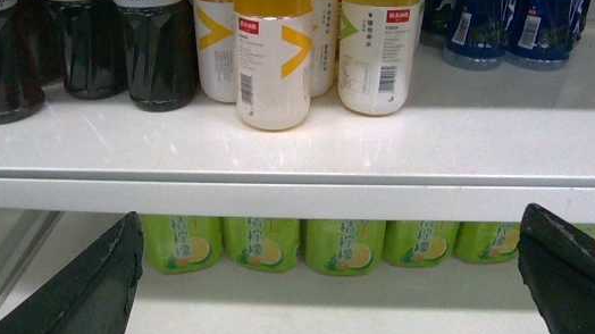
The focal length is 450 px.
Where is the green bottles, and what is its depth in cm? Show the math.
Location: (341, 241)
Edge pixels: (304, 247), (382, 247)
Size in the image = 382 − 304 = 78 px
Real size ≈ 9.6 cm
Depth = focal length × real size / size in the image = 450 × 9.6 / 78 = 55.4 cm
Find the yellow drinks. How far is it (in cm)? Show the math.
Location: (273, 9)
Edge pixels: (236, 11), (310, 11)
Size in the image = 310 − 236 = 74 px
Real size ≈ 5.7 cm
Depth = focal length × real size / size in the image = 450 × 5.7 / 74 = 34.7 cm
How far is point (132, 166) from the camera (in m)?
0.35
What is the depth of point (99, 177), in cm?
35.2
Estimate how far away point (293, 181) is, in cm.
34.7
